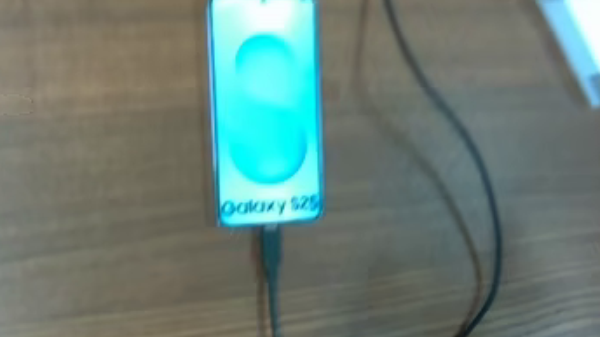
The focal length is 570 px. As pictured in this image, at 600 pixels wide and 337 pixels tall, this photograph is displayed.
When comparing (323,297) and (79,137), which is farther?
(323,297)

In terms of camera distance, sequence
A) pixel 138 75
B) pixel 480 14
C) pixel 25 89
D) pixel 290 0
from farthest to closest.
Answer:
pixel 480 14
pixel 290 0
pixel 138 75
pixel 25 89

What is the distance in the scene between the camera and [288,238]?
373mm

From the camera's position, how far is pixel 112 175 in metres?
0.33

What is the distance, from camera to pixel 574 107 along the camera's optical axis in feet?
1.50

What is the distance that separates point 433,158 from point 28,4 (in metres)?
0.28

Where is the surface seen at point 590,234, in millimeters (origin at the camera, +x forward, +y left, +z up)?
(465, -230, -53)

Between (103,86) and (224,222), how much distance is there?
110 mm

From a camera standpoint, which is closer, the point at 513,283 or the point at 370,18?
the point at 370,18

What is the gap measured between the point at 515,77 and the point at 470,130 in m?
0.06

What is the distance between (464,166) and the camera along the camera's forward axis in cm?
42.0

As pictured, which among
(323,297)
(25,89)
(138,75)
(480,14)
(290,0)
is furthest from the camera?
(480,14)

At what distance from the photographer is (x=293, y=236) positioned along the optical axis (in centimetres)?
37.4

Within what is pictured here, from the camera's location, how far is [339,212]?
38.6 cm

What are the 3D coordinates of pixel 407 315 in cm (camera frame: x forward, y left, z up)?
(40.7, -7.5, -10.4)

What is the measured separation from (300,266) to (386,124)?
113 millimetres

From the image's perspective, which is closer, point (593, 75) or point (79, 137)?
point (79, 137)

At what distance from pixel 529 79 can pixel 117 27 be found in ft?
0.99

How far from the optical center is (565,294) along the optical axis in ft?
1.50

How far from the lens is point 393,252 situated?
0.40 meters

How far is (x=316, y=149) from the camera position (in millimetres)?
369

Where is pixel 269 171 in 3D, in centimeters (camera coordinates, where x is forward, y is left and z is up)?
(35.8, 2.0, -0.2)

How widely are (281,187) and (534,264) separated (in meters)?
0.22
